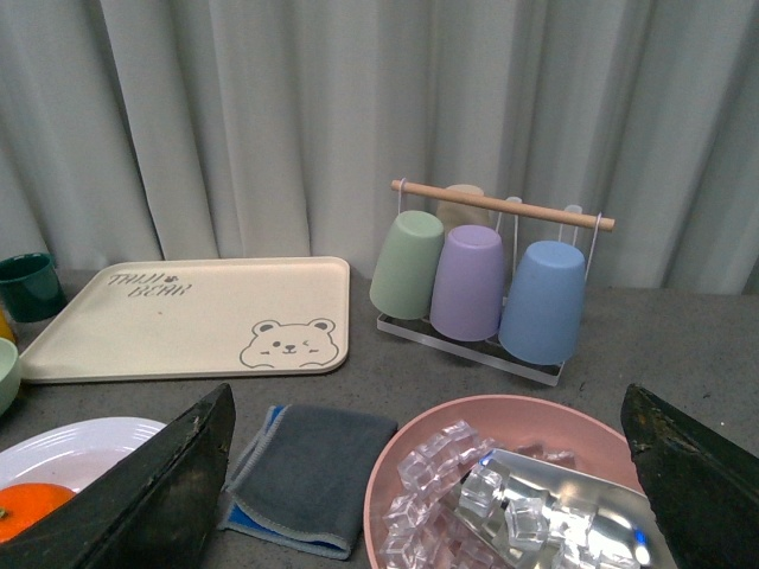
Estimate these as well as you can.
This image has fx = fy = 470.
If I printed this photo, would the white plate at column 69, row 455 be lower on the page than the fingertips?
yes

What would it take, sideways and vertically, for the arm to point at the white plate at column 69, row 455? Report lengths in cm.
left 28 centimetres, down 26 centimetres

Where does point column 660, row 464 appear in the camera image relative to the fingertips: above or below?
below

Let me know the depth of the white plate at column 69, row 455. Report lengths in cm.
41 centimetres

